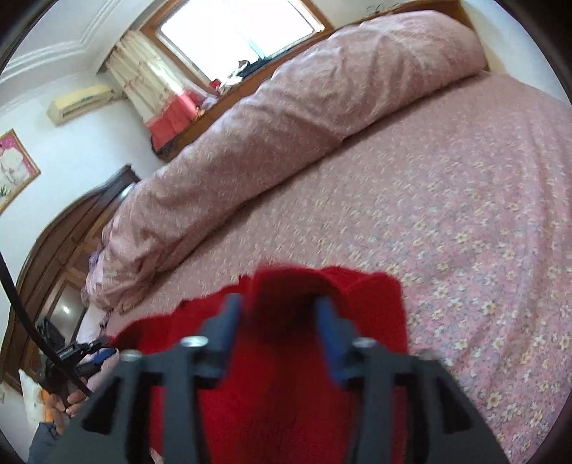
[request] Along the viewing direction, how far away is the spot at 176,174 (cm)? Just the number.
[reply] 36.0
[request] What depth does the camera see the spot at 254,117 at (cm)? Just the number.
[reply] 31.3
[request] Say which is nearer to the lens: the spot at 335,337 or the spot at 104,236.
[reply] spot at 335,337
[request] How much larger is the depth of the spot at 249,176 than that of the spot at 342,359 (cm)? Just the number.
[reply] 28.9
[request] So how far away from us is the spot at 340,136 in this picture (cm)? Just the number.
[reply] 31.3
[request] What's the straight distance from the spot at 176,174 over to the spot at 340,136 (cm)? Just the number.
[reply] 29.4
